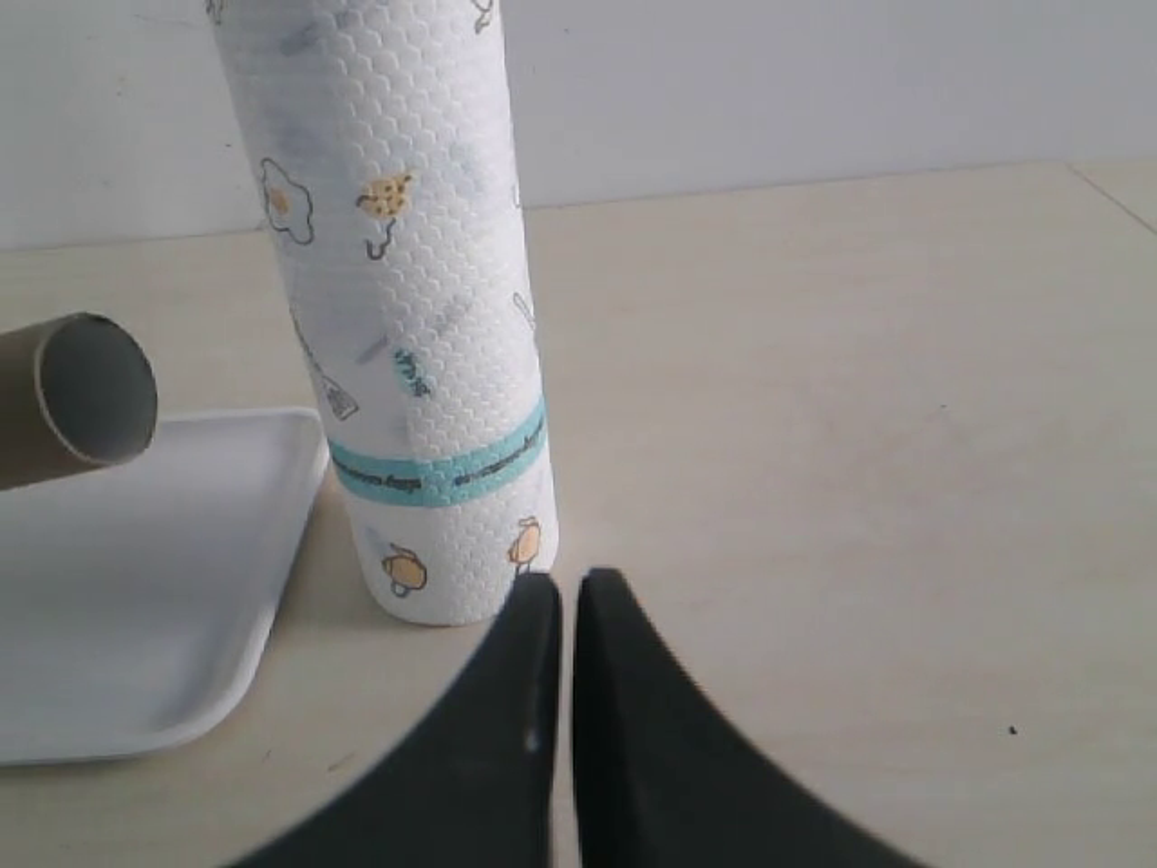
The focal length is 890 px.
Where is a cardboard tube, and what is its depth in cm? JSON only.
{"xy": [78, 387], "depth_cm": 27.3}
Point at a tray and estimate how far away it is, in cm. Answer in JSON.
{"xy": [147, 568], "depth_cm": 38.7}
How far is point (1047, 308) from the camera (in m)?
0.50
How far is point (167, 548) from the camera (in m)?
0.40
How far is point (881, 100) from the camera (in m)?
0.64
